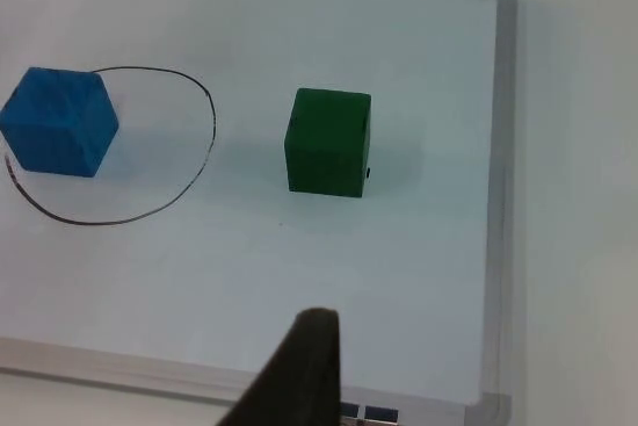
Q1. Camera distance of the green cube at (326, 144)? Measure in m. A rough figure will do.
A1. 0.43 m

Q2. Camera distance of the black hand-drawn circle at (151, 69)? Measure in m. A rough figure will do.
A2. 0.55 m

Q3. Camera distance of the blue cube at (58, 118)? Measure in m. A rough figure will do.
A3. 0.44 m

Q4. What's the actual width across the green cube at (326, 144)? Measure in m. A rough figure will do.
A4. 0.05 m

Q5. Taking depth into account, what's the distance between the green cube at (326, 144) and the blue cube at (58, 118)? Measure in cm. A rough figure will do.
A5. 17 cm

